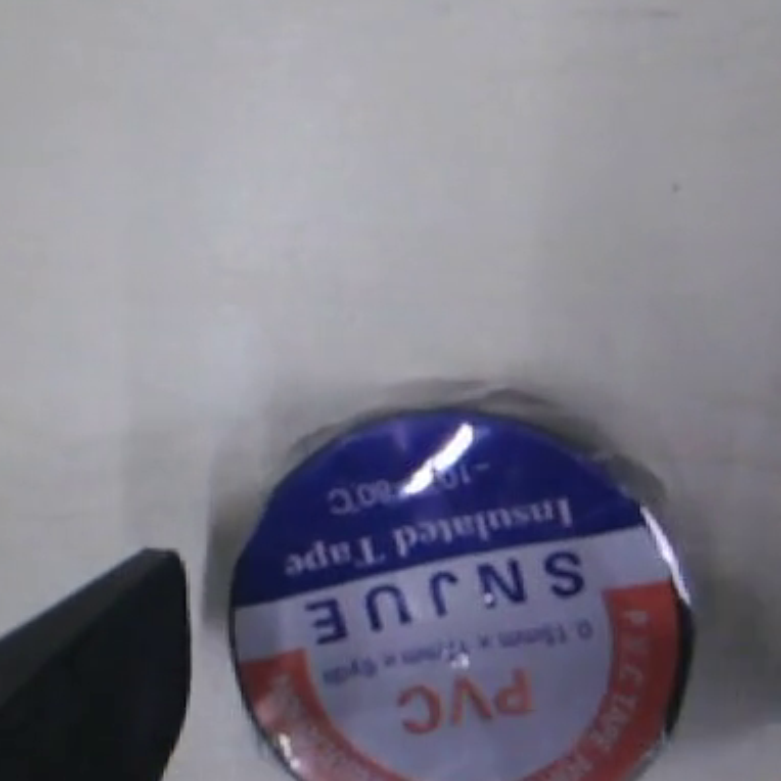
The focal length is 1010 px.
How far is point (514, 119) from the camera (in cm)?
11.9
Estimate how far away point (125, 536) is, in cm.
13.3
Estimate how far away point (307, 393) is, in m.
0.127
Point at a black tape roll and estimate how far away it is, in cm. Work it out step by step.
Pixel: (458, 636)
Endpoints: (261, 516), (658, 743)
Size in pixels = √((658 − 261)² + (743 − 516)²) = 457 px
Real size ≈ 5.0 cm
Distance = focal length × real size / size in pixels = 1010 × 5.0 / 457 = 11.1 cm
